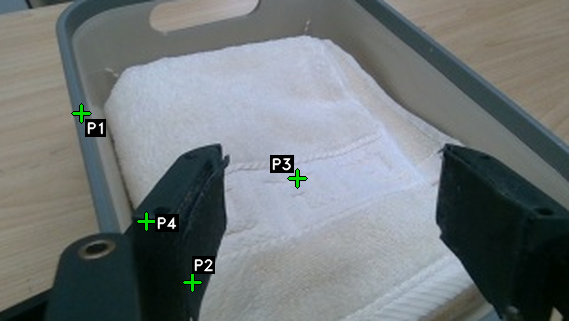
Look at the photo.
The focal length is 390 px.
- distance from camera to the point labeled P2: 3.0 inches
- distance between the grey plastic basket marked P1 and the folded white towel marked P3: 4.1 inches
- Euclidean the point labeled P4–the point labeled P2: 0.6 inches
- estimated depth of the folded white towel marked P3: 7.8 inches
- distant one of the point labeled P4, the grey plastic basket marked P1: the grey plastic basket marked P1
